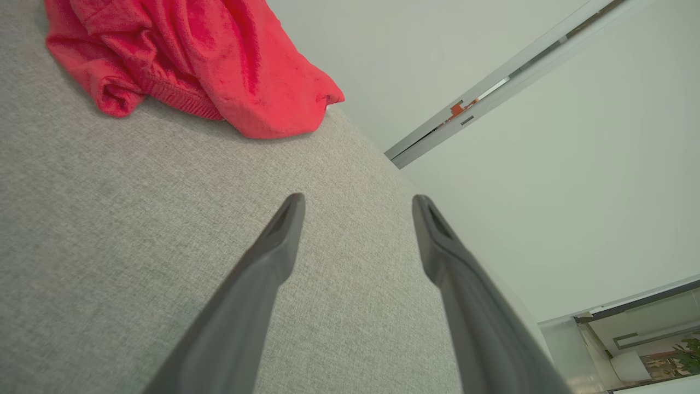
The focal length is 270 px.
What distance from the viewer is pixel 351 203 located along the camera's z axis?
0.951ft

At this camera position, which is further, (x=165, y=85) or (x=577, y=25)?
(x=577, y=25)

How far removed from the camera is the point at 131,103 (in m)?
0.164

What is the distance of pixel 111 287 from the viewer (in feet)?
0.410

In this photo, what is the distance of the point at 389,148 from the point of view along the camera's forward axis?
2.556 ft

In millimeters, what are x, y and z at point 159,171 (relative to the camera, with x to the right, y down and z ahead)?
(-120, -11, 165)

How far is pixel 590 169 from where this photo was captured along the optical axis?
2.334 feet

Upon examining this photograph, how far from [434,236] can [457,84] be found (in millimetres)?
674

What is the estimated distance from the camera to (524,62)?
602 mm

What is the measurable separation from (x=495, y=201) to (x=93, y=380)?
0.912m

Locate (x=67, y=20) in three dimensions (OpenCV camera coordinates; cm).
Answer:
(-16.9, -10.0, 14.8)

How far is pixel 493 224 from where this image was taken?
87.1 cm

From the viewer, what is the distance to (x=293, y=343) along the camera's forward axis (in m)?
0.173

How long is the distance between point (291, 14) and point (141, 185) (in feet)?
2.047

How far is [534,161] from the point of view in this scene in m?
0.729

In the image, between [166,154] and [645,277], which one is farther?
[645,277]

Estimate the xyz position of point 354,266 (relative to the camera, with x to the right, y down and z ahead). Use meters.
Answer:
(0.004, 0.072, 0.244)

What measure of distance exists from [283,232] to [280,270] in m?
0.011

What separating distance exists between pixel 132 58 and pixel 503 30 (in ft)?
2.251

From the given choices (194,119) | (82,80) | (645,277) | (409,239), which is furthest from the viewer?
(645,277)

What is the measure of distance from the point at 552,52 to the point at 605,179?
0.404 meters

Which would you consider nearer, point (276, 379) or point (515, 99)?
point (276, 379)

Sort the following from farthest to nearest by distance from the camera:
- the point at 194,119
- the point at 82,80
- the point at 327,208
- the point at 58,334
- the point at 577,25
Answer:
1. the point at 577,25
2. the point at 327,208
3. the point at 194,119
4. the point at 82,80
5. the point at 58,334
